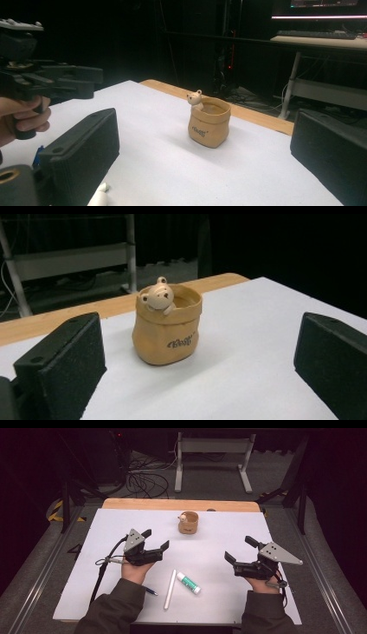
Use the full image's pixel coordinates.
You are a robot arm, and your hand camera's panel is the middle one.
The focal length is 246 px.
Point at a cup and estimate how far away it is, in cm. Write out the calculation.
Pixel: (167, 325)
Endpoints: (136, 318), (197, 325)
Size in the image = √((197 − 136)² + (325 − 318)²) = 61 px
True size ≈ 7.3 cm
Depth = focal length × true size ÷ size in the image = 246 × 7.3 ÷ 61 = 29.4 cm
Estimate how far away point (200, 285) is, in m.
0.568
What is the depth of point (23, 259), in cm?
143.2
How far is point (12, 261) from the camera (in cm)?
134.5
